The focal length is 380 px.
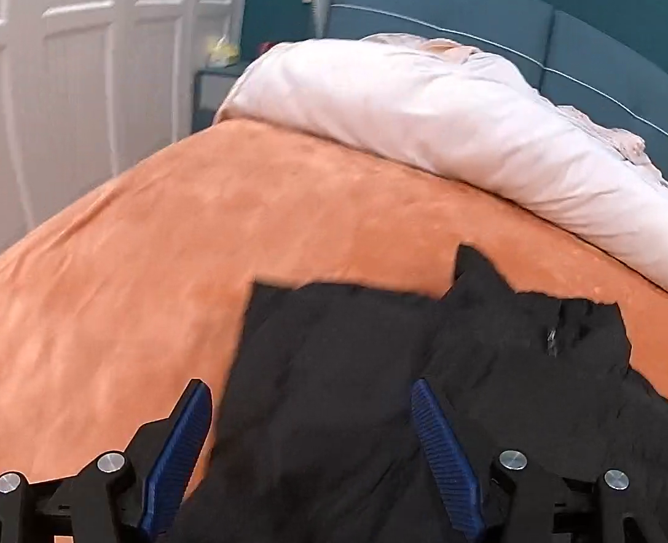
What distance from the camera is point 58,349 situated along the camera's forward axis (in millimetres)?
258

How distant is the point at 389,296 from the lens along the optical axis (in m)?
0.338

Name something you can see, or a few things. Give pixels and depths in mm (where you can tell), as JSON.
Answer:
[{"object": "black jacket", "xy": [373, 431]}, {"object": "orange bedspread", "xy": [66, 308], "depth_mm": 293}]

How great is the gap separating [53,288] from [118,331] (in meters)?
0.102

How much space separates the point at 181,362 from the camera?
0.937 feet

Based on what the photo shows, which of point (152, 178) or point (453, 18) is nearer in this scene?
point (152, 178)

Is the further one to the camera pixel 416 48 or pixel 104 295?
pixel 416 48

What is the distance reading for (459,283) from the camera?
0.360 meters

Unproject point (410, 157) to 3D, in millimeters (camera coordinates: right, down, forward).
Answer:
(154, -228, 728)

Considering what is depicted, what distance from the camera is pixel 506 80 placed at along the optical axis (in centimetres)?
95.8

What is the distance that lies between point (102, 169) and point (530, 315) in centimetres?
134.0

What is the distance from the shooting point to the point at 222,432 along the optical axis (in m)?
0.223

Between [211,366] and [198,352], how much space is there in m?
0.019

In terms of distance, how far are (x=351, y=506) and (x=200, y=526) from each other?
0.091 metres

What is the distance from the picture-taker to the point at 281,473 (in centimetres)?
21.0

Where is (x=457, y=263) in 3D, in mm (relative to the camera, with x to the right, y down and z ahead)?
(129, -9, 383)

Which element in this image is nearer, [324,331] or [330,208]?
[324,331]

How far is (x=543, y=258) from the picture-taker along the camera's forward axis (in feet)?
1.834
